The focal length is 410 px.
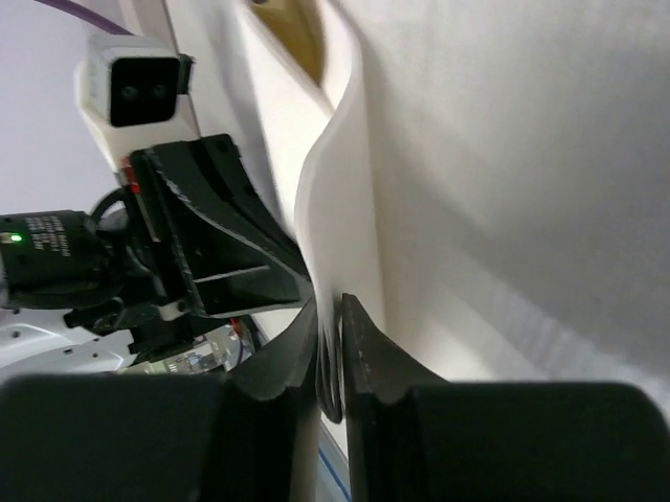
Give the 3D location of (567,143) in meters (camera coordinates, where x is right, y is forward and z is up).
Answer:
(0.053, 0.093, 0.026)

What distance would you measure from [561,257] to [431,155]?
0.05 meters

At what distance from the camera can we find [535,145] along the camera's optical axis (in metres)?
0.10

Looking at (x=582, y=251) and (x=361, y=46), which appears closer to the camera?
(x=582, y=251)

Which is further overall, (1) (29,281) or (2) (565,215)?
(1) (29,281)

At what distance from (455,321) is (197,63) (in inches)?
11.66

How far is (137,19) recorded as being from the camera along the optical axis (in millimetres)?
473

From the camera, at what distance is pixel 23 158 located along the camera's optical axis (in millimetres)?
622

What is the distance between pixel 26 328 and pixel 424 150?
1.095ft

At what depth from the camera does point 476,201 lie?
0.403ft

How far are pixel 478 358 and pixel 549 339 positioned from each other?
0.116 ft

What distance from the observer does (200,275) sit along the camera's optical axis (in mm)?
222

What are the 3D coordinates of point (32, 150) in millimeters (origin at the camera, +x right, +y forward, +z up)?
(-468, 623, 164)

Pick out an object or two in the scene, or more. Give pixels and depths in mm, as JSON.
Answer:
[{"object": "sheet", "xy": [340, 199], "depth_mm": 145}]

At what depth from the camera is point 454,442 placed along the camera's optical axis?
1.22 inches

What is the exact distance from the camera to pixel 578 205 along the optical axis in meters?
0.10

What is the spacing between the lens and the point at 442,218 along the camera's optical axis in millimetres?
139

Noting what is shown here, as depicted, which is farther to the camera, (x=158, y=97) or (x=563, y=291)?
(x=158, y=97)
